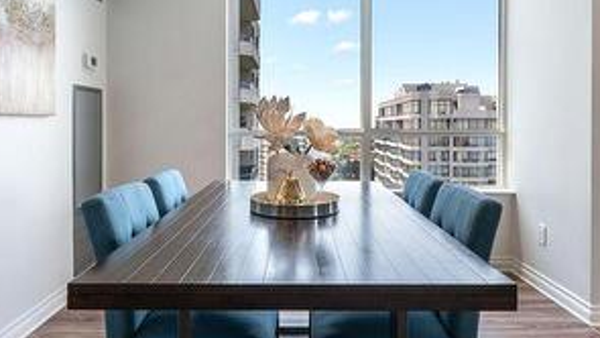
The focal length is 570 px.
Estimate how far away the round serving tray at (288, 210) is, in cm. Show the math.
Edges: (249, 206), (338, 206)
True size ~ 32.4 cm
Size in the image = 338 - 249 = 89 px
Depth = focal length * true size / size in the image = 570 * 32.4 / 89 = 207.5 cm
